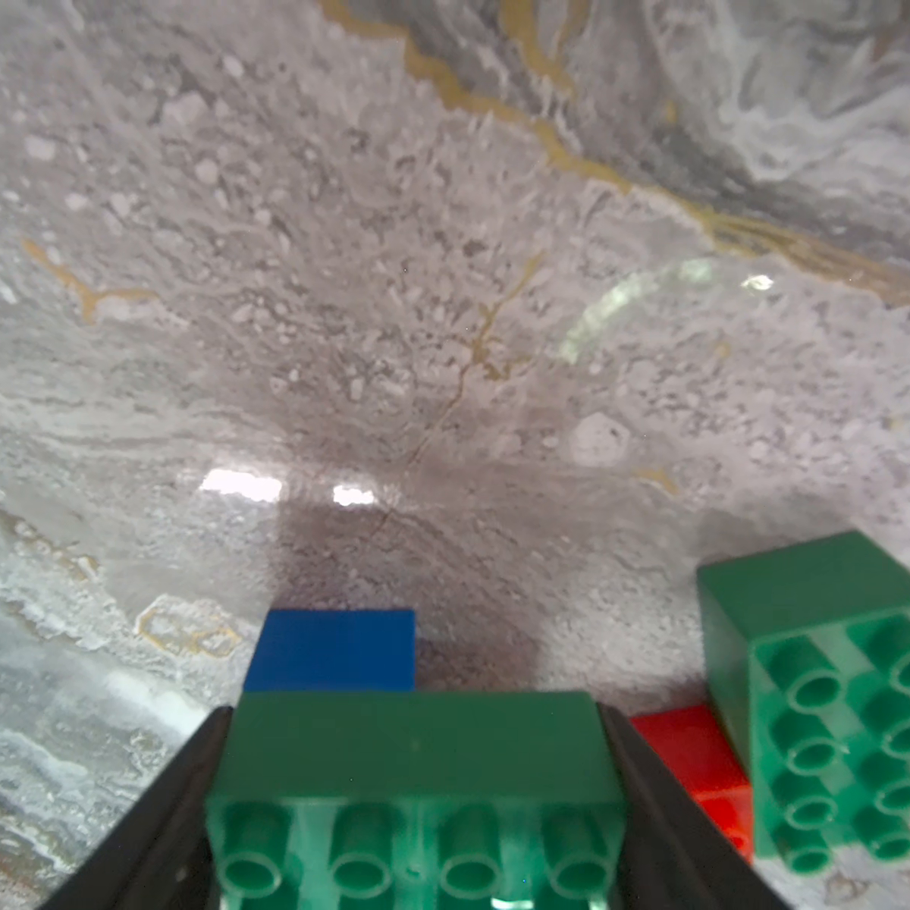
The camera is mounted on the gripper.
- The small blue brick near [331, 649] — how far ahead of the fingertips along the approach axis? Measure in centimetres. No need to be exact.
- 1 centimetre along the approach axis.
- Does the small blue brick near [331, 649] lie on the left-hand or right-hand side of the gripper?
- For the small blue brick near [331, 649], it's left.
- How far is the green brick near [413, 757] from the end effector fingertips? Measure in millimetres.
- 16 millimetres in a straight line.
